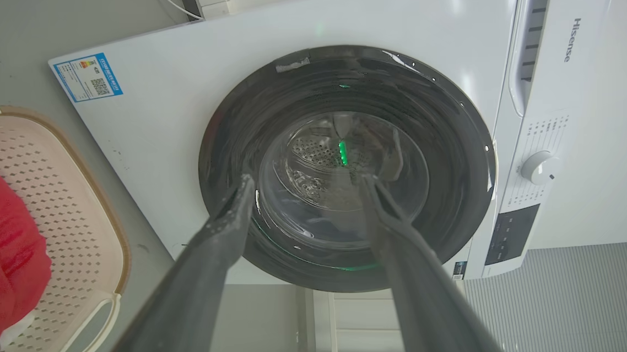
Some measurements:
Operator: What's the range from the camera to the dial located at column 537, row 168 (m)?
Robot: 0.456 meters
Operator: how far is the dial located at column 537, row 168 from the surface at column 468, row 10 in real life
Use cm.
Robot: 30.6 centimeters
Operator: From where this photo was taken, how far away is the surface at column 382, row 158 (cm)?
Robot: 48.9 centimeters
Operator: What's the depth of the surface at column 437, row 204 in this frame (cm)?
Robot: 47.3 centimeters
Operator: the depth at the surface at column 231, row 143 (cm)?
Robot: 43.8 centimeters
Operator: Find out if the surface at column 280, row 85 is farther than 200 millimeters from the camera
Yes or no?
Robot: yes
